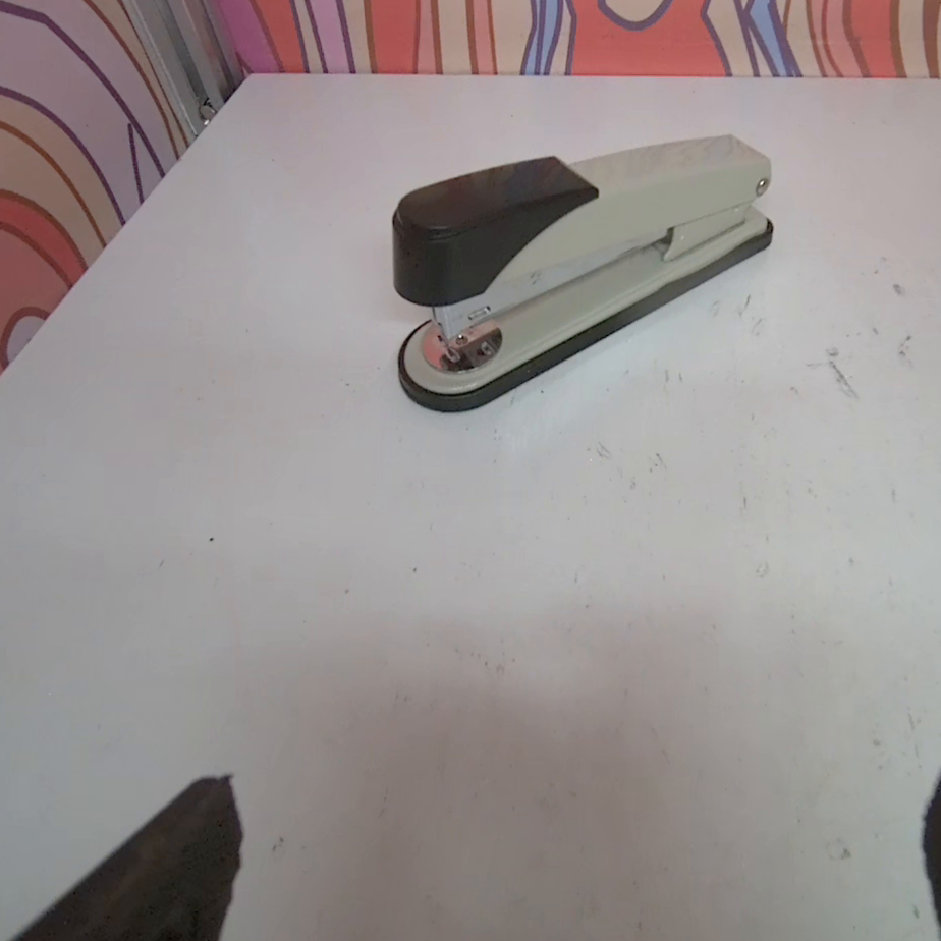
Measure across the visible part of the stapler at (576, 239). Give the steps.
Actual span ≈ 5.9 cm
Opposite edges: (557, 159), (600, 338)
Span in pixels = √((600 - 557)² + (338 - 159)²) = 184 px
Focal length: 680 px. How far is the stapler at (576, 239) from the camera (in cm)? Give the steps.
Depth = focal length · actual span / span in pixels = 680 · 5.9 / 184 = 21.8 cm
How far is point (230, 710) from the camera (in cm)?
17.6
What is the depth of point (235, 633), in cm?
18.9
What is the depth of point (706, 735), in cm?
16.6
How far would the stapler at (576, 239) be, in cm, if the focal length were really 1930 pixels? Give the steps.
Depth = focal length · actual span / span in pixels = 1930 · 5.9 / 184 = 61.9 cm
